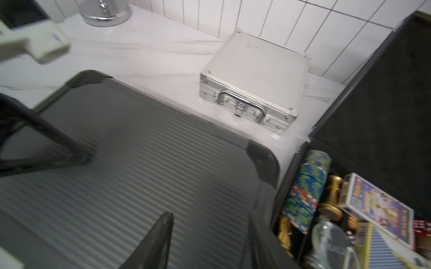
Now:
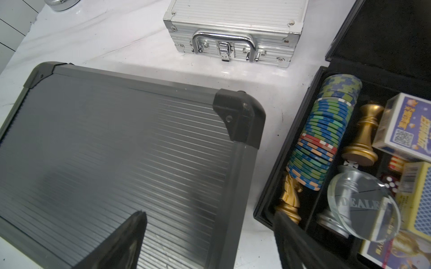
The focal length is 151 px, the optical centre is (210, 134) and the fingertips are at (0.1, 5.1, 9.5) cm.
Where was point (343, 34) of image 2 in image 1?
[321, 126]
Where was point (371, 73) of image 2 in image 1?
[335, 155]
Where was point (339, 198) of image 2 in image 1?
[320, 242]
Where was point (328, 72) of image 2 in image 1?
[310, 147]
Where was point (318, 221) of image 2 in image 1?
[305, 262]
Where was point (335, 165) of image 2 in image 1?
[314, 217]
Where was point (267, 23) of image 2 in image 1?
[275, 102]
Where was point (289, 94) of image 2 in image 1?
[281, 154]
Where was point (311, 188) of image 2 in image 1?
[301, 231]
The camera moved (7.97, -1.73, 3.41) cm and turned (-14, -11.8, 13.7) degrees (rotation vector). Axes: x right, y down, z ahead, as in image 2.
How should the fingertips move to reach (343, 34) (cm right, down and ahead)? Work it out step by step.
Match in image 1: (321, 126)
Lens distortion: small
With the camera's turn undone = (321, 126) rotated by (14, 11.8, -13.7) degrees = (378, 43)
Shift in x = 378 − 343 = 35 px
Pixels from centre = 378 − 210 = 168 px
Depth = (focal length × move right − pixels from centre × move ahead) / shift = (151 × 7.97 − 168 × 3.41) / 35 = (1203.47 − 572.88) / 35 = 630.59 / 35 = 18.0 cm
Right of the camera ≈ 16.0 cm
Down from the camera ≈ -11.2 cm
From the fingertips = (right, down, depth) − fingertips = (16.0, -11.2, 18.0) − (0.1, 5.1, 9.5) = (15.9, -16.3, 8.5) cm
Between the fingers? no
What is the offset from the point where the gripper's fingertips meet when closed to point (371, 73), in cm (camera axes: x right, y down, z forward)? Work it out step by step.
Match in image 1: (335, 155)
Lens distortion: small
With the camera's turn undone = (335, 155) rotated by (14, 11.8, -13.7) degrees = (400, 76)
Shift in x = 400 − 371 = 29 px
Pixels from centre = 400 − 210 = 190 px
Depth = (focal length × move right − pixels from centre × move ahead) / shift = (151 × 7.97 − 190 × 3.41) / 29 = (1203.47 − 647.9) / 29 = 555.57 / 29 = 19.2 cm
Right of the camera ≈ 20.6 cm
Down from the camera ≈ -7.2 cm
From the fingertips = (right, down, depth) − fingertips = (20.6, -7.2, 19.2) − (0.1, 5.1, 9.5) = (20.5, -12.3, 9.7) cm
Between the fingers? no
